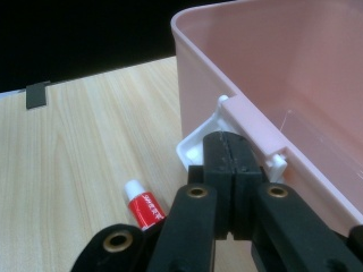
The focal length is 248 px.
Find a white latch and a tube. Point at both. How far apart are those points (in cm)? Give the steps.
White latch: at (190, 151), depth ≈ 9.9 cm
Tube: at (144, 206), depth ≈ 18.4 cm
Gap across the image ≈ 6.0 cm
Depth gap = 18.4 - 9.9 = 8.5 cm
Distance = sqrt(gap across the image^2 + depth gap^2) = sqrt(6.0^2 + 8.5^2) = 10.4 cm
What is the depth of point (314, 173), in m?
0.079
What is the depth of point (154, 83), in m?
0.319
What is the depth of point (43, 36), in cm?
44.9
